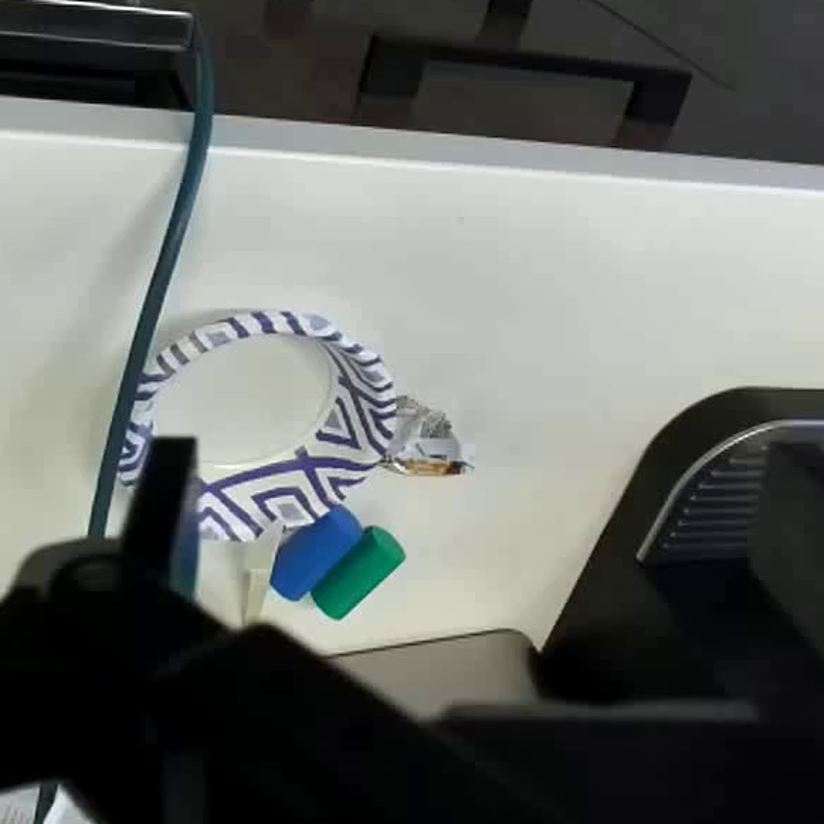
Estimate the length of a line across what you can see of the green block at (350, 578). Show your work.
True size ≈ 6.8 cm
Opposite edges: (319, 610), (392, 536)
Apparent size = sqrt((392 - 319)^2 + (610 - 536)^2) = 104 px
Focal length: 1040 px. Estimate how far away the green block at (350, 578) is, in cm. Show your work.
Depth = focal length * true size / apparent size = 1040 * 6.8 / 104 = 68.0 cm
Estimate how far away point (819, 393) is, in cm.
68.8
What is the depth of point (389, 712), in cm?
8.8
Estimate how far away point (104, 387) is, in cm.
54.4
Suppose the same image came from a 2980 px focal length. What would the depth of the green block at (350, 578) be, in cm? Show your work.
Depth = focal length * true size / apparent size = 2980 * 6.8 / 104 = 194.8 cm
